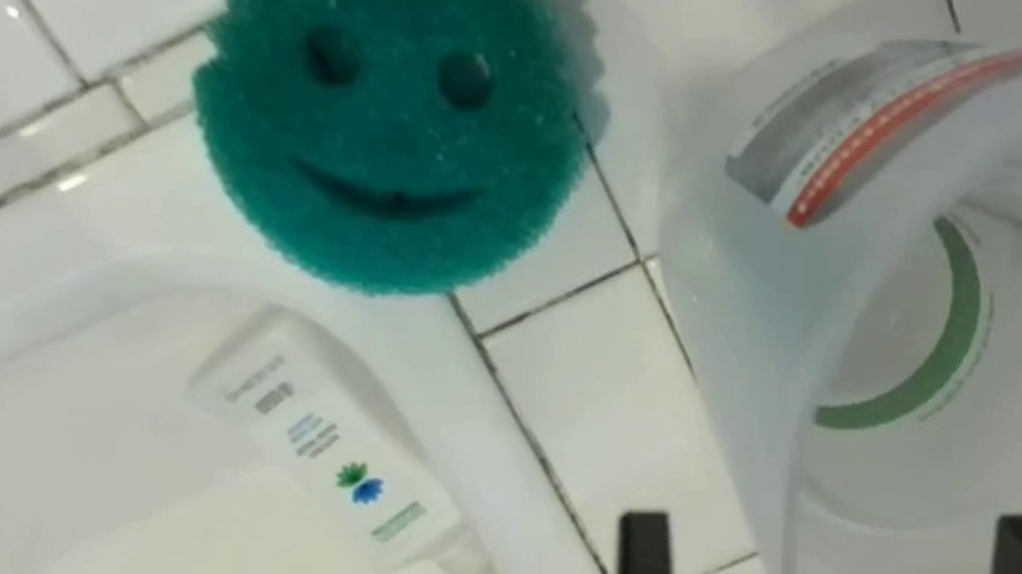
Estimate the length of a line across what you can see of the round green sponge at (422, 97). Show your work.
True size ≈ 11.0 cm
Edges: (194, 97), (602, 97)
Apparent size = 602 - 194 = 408 px
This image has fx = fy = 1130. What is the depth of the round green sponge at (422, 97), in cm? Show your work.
Depth = focal length × true size / apparent size = 1130 × 11.0 / 408 = 30.5 cm
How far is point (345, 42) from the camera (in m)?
0.279
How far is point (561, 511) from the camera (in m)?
0.374
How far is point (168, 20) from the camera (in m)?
0.306
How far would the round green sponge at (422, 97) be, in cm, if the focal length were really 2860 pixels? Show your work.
Depth = focal length × true size / apparent size = 2860 × 11.0 / 408 = 77.1 cm
